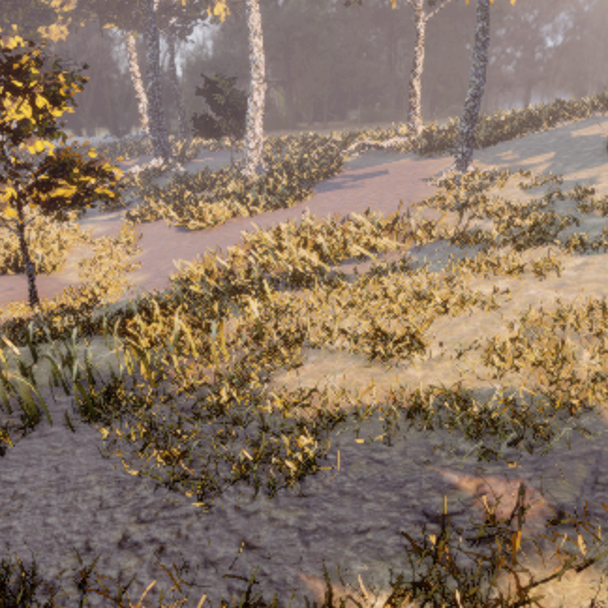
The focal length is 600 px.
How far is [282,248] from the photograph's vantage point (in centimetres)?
1818

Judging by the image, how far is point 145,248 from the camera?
25.9 m

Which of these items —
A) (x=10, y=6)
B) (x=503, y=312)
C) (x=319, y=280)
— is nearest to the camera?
(x=503, y=312)

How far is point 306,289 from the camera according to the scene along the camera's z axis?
597 inches

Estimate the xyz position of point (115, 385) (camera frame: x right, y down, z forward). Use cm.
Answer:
(-339, 152, 1073)

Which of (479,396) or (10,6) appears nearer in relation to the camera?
(479,396)

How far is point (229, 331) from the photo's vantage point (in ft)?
43.7

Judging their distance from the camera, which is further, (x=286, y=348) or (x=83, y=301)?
(x=83, y=301)

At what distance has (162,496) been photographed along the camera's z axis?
7.43m

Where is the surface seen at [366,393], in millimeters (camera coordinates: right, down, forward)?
(977, 1425, 9181)

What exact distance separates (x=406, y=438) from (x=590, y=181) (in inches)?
617

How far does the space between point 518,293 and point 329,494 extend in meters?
7.01

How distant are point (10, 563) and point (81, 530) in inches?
32.7

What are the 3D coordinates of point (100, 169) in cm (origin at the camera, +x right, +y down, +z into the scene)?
(-623, -396, 1913)

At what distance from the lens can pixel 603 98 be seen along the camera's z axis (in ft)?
114

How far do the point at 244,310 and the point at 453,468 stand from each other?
8.53 meters

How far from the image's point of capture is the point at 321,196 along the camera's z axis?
29.6m

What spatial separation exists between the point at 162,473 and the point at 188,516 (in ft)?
3.97

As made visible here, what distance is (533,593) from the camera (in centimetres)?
487

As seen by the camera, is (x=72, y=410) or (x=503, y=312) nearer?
(x=72, y=410)

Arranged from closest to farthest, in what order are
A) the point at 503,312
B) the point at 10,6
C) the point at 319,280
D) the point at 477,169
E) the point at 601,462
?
the point at 601,462 < the point at 503,312 < the point at 319,280 < the point at 477,169 < the point at 10,6

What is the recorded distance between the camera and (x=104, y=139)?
78143 millimetres

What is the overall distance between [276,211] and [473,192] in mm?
9072
